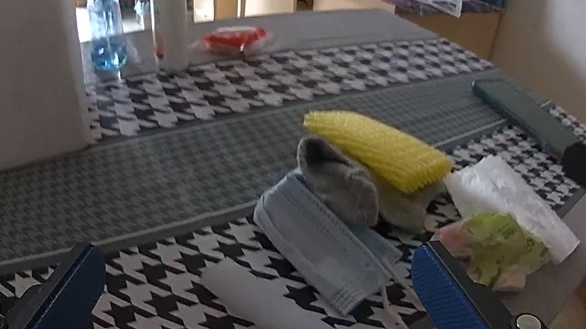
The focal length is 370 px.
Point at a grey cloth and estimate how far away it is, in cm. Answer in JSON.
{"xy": [339, 178], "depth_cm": 20.9}
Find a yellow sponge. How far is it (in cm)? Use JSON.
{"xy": [378, 146], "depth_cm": 25.4}
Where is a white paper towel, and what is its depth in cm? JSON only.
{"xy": [511, 202], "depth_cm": 22.9}
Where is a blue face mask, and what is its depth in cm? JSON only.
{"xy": [324, 245], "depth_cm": 19.9}
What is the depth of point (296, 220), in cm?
20.7
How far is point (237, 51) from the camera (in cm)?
45.2
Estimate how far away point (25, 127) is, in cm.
25.6
